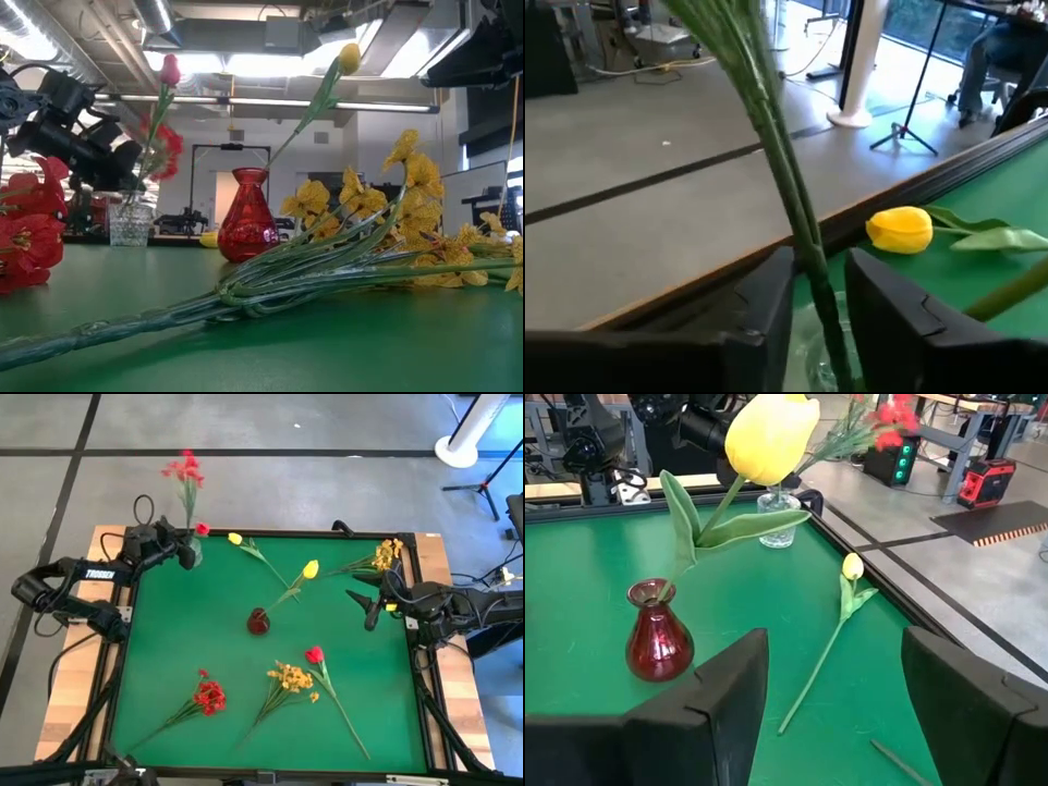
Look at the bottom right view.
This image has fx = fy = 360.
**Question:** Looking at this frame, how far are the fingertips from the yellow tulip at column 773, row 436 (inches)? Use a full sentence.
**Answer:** The yellow tulip at column 773, row 436 lies roughly 3.9 in from the fingertips.

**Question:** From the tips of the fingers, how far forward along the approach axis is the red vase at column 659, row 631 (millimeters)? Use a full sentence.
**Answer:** Along the gripper's pointing direction, the red vase at column 659, row 631 lies ahead of the fingertips by 210 mm.

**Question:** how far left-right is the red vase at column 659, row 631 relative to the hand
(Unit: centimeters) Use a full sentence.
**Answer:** The TCP must translate sideways to align with the red vase at column 659, row 631, by 14.4 cm left.

